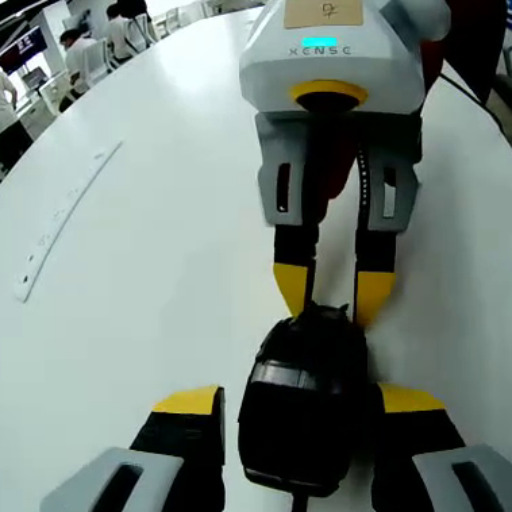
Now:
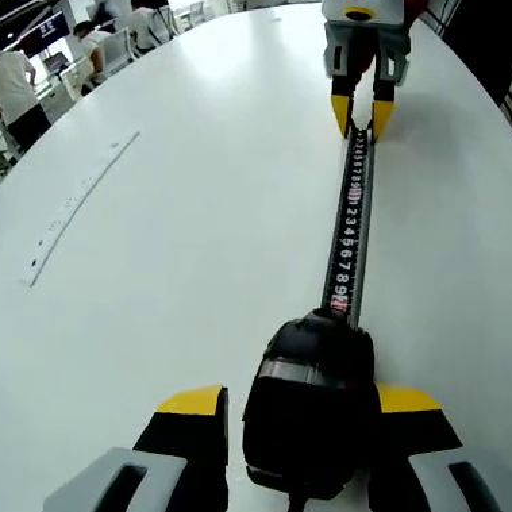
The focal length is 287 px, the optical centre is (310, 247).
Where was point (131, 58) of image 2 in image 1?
[109, 69]
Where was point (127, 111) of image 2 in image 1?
[108, 122]
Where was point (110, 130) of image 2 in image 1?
[92, 142]
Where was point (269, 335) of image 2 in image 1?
[261, 337]
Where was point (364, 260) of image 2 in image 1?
moved
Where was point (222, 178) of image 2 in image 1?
[206, 185]
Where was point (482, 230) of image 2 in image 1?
[465, 220]
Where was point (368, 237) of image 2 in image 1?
moved
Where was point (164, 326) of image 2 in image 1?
[158, 334]
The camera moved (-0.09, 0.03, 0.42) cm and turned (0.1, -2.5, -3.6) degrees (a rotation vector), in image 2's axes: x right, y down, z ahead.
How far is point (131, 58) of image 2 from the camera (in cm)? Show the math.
Same point in image 1: (109, 69)
Lens distortion: too large to triangulate
Estimated depth ≈ 218.6 cm
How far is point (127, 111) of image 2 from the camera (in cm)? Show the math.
Same point in image 1: (108, 122)
Lens distortion: too large to triangulate
Estimated depth ≈ 46.2 cm
